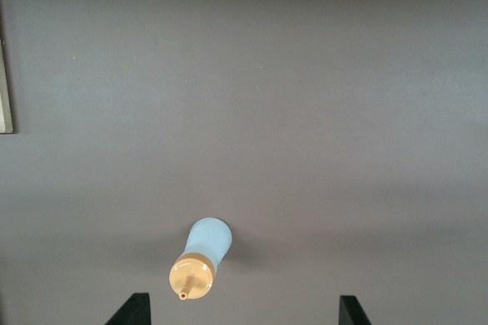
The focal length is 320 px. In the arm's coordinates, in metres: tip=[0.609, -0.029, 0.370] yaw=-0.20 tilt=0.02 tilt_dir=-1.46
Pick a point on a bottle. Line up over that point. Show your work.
Bottle: at (201, 259)
Where the gripper would land: (258, 191)
Gap right in the image: about -0.068 m
Gap up in the image: about -0.060 m
Image right, in the arm's axes = (cos(yaw), sin(yaw)) = (cos(-0.20), sin(-0.20)) = (0.980, -0.199)
Image up, in the arm's axes = (-sin(yaw), cos(yaw)) = (0.199, 0.980)
Move = gap right * image right + gap up * image up = -0.068 * (0.980, -0.199) + (-0.060) * (0.199, 0.980) = (-0.079, -0.045) m
Goal = tip + move = (0.609, -0.029) + (-0.079, -0.045) = (0.530, -0.074) m
Distance to move = sqrt((-0.079)^2 + (-0.045)^2) = 0.091 m
Lined up before moving (within 0.02 m)? 0.091 >= 0.02, so no
